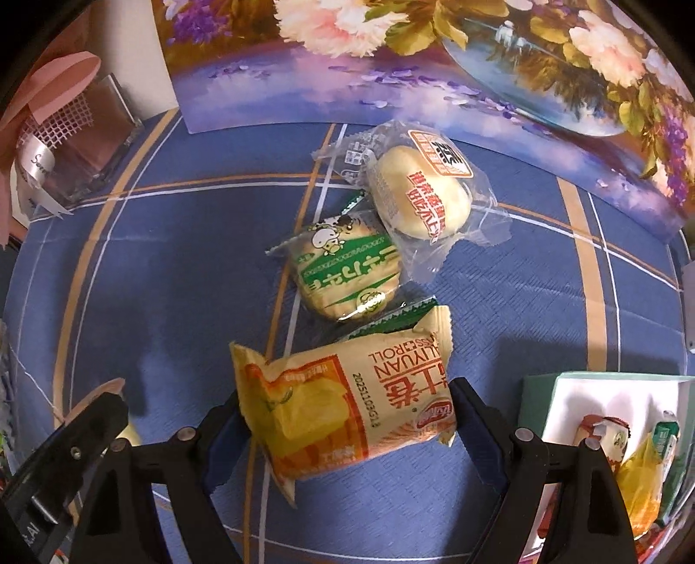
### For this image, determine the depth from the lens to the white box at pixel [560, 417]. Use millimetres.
The camera is 114 mm from the white box at pixel [560, 417].

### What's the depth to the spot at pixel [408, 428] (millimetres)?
It's 87 mm away.

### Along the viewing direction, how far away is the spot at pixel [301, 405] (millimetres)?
About 88 mm.

